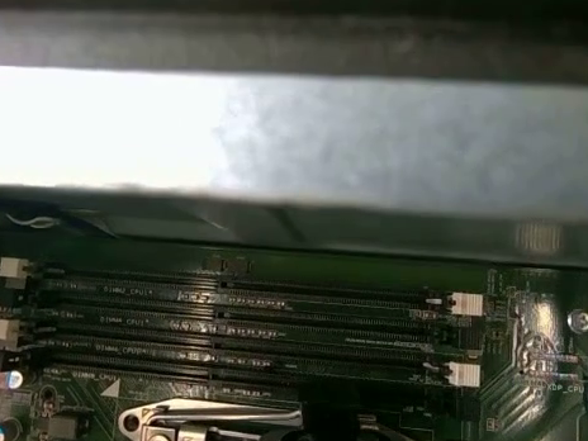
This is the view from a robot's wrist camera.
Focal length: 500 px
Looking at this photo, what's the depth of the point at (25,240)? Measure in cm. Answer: 18.7 cm.
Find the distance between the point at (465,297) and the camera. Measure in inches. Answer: 6.5 in.
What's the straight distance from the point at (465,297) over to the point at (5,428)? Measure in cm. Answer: 16.3 cm.
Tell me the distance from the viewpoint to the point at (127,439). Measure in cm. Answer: 17.4 cm.
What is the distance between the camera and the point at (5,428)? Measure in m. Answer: 0.173 m.
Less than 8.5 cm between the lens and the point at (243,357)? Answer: No.
